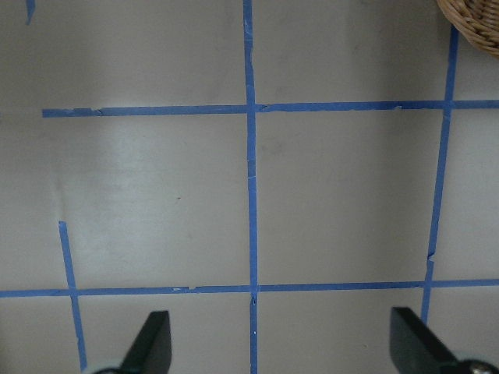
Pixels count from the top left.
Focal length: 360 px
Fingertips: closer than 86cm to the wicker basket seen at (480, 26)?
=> Yes
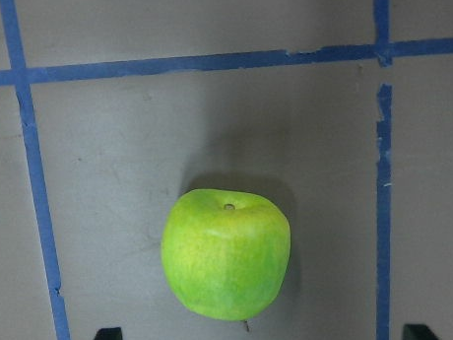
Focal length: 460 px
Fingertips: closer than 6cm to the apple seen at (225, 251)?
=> No
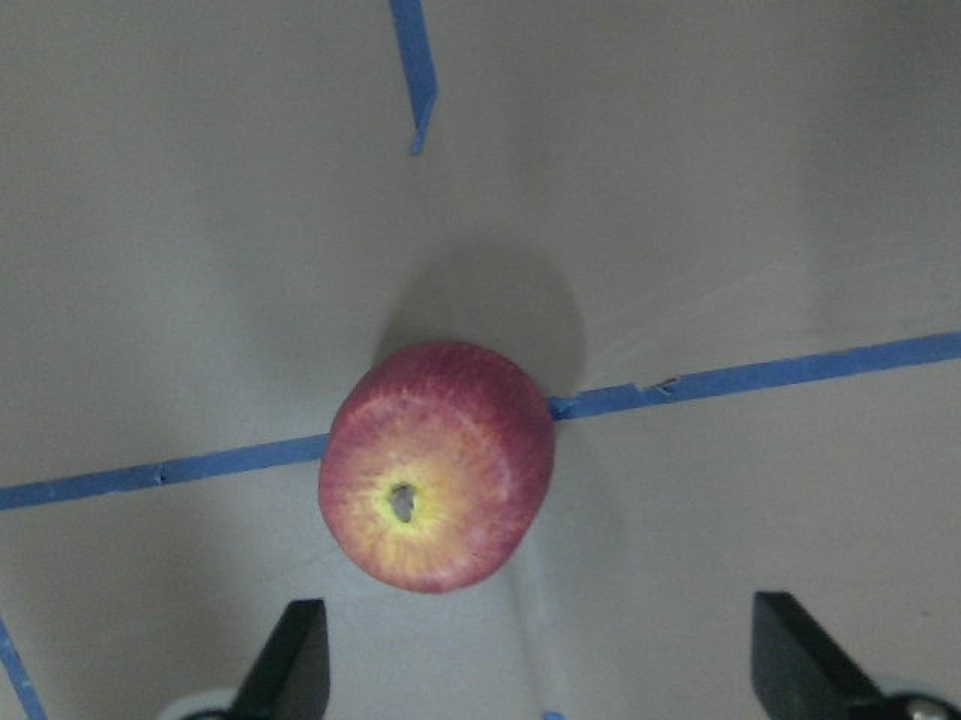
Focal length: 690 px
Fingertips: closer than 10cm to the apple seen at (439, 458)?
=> Yes
